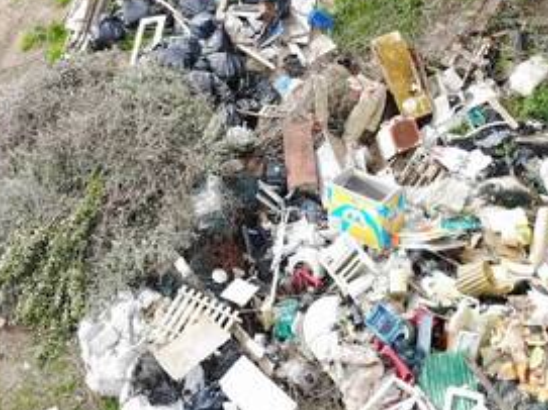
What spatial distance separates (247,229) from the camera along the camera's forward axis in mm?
9771

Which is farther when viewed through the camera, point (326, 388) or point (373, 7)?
point (373, 7)

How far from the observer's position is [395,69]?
1041 cm

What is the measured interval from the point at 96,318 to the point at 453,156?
3.91 meters

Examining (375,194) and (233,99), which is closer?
(375,194)

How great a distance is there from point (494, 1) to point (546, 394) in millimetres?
5118

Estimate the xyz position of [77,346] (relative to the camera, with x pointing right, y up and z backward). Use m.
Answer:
(-1.89, -1.37, -9.43)

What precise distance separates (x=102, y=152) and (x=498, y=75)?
444 centimetres

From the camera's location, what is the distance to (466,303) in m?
8.40

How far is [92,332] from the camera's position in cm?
922

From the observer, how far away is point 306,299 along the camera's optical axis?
9065 millimetres

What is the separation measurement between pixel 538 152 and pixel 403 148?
1.41 m

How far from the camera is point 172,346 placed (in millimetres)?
8867

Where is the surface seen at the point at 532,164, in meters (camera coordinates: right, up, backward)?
(2.66, 0.41, -9.52)

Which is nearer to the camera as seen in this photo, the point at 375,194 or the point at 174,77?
the point at 375,194

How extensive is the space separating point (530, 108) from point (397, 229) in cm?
235

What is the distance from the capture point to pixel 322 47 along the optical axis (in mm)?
11140

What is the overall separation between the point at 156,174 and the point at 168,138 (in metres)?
0.43

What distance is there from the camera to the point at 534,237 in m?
8.63

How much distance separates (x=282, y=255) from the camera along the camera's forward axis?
949 centimetres

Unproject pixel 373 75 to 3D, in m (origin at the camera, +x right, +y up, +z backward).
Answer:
(1.13, 1.47, -10.65)
